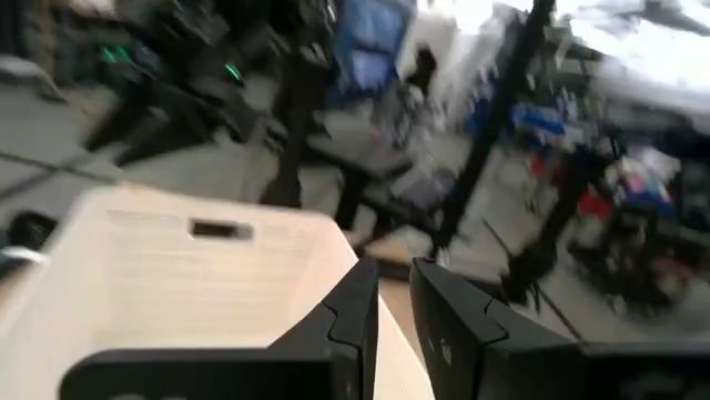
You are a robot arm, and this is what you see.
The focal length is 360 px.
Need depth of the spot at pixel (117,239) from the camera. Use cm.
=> I'd say 42.1 centimeters.
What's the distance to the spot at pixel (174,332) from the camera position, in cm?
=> I'd estimate 50.1 centimeters.
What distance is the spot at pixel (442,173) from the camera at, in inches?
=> It's roughly 53.5 inches from the lens.
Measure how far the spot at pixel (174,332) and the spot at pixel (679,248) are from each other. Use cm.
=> Somewhere around 355.9 centimeters.
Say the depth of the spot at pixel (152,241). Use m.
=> Close to 0.443 meters.
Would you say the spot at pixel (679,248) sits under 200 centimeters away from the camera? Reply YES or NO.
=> NO
